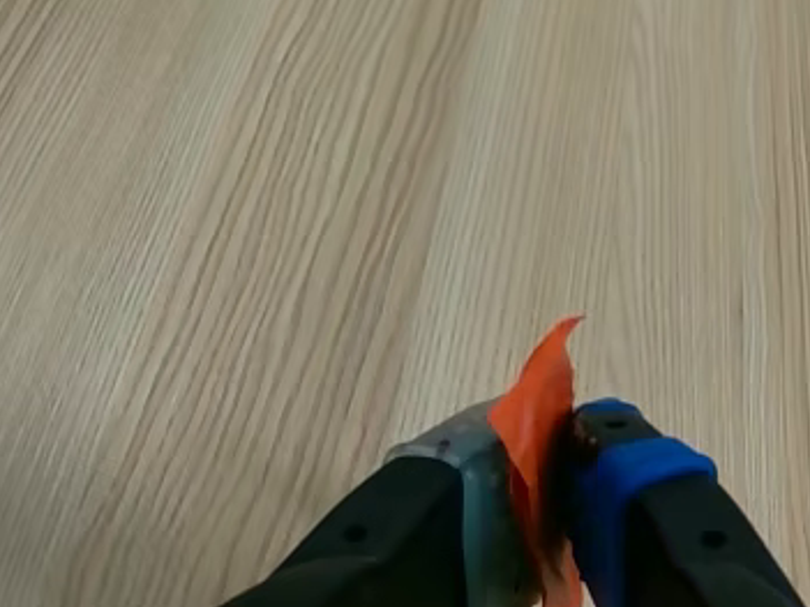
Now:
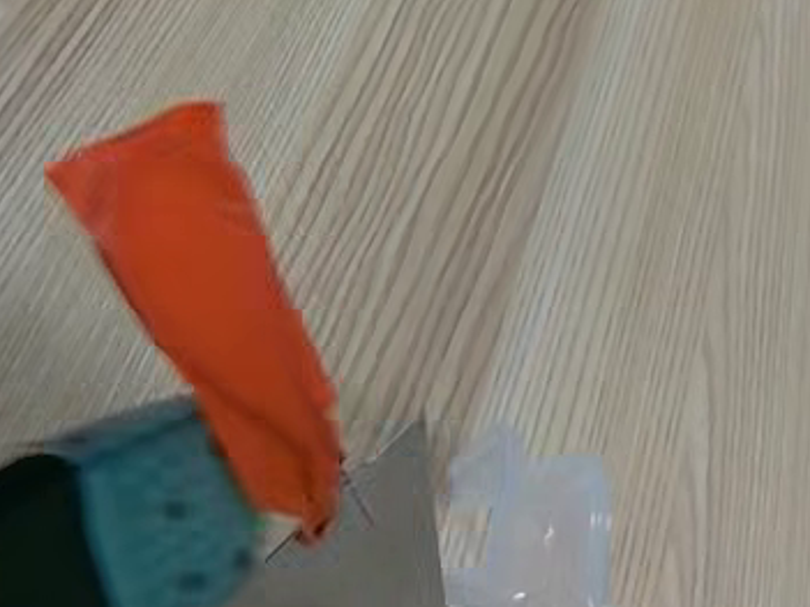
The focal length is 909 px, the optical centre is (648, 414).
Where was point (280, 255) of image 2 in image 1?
[177, 336]
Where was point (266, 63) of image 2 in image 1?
[144, 162]
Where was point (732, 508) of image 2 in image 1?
hidden
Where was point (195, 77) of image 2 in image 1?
[74, 184]
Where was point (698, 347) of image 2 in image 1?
[600, 368]
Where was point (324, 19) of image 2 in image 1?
[197, 112]
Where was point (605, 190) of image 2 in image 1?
[492, 232]
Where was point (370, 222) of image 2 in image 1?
[261, 296]
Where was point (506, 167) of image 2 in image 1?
[391, 225]
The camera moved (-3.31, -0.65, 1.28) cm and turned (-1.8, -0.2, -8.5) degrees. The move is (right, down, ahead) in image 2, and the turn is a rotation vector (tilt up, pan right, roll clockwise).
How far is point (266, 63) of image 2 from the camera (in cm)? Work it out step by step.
In image 1: (144, 162)
Lens distortion: small
Without the rotation = (144, 162) rotated by (1.8, 0.2, 8.5) degrees = (188, 59)
Disparity in x = 188 - 266 = -78 px
Pixels from centre = 188 - 648 = -460 px
Depth = (focal length * move right - pixels from centre * move ahead) / disparity = (909 * (-3.31) - (-460) * 1.28) / (-78) = (-3008.79 - (-588.8)) / (-78) = -2419.99 / (-78) = 31.0 cm
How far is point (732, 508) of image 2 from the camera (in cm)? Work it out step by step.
In image 1: hidden, so can't triangulate
Estimated depth ~ 32.7 cm
